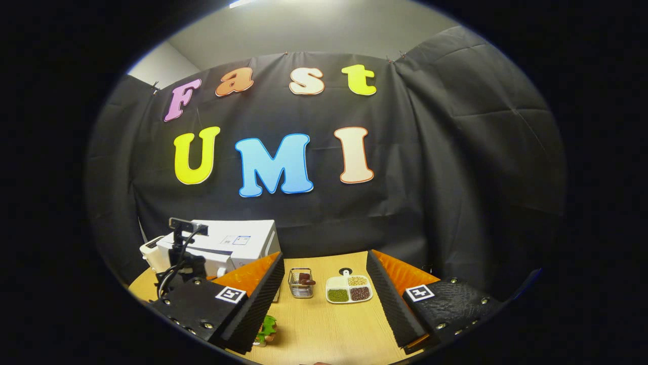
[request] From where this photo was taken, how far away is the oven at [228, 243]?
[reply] Estimated at 407 millimeters.
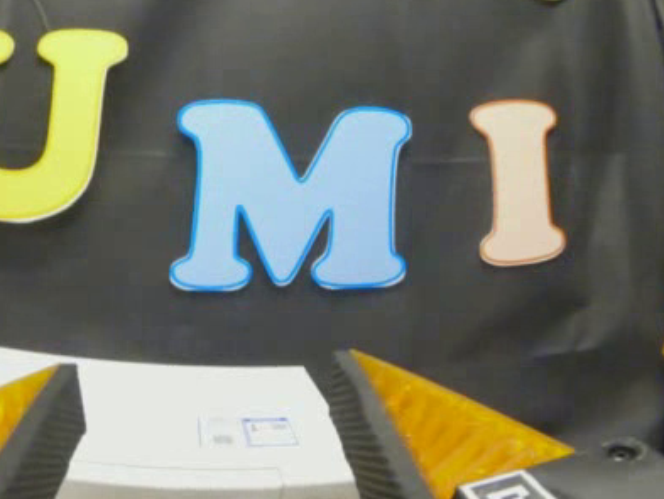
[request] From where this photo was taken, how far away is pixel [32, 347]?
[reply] Estimated at 692 millimeters.
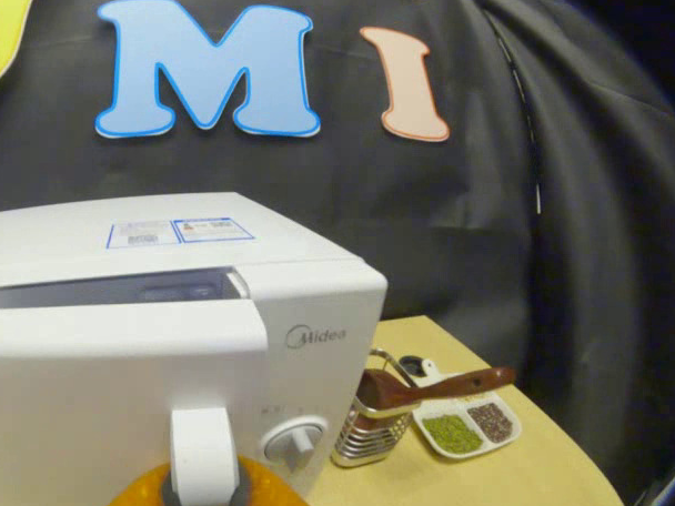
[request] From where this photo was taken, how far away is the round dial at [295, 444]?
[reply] Estimated at 185 millimeters.
